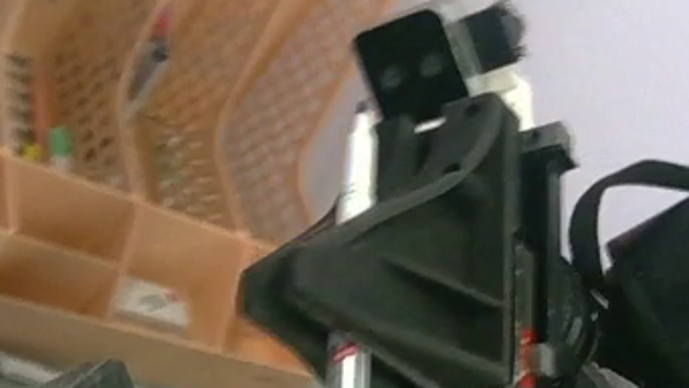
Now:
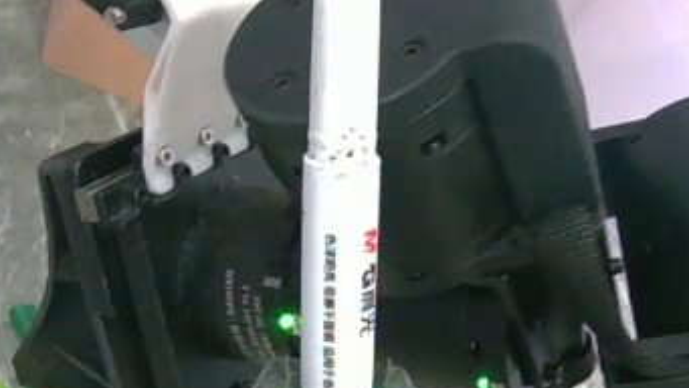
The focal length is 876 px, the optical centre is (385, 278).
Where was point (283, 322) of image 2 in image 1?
out of view
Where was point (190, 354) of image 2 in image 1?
out of view
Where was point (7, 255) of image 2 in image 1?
out of view
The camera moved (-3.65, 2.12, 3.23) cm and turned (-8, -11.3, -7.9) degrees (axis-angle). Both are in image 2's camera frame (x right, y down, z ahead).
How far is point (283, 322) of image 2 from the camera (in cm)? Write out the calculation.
Same point in image 1: out of view, so can't triangulate
Estimated depth: about 25.0 cm
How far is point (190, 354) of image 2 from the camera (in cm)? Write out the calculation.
Same point in image 1: out of view, so can't triangulate
Estimated depth: about 26.8 cm
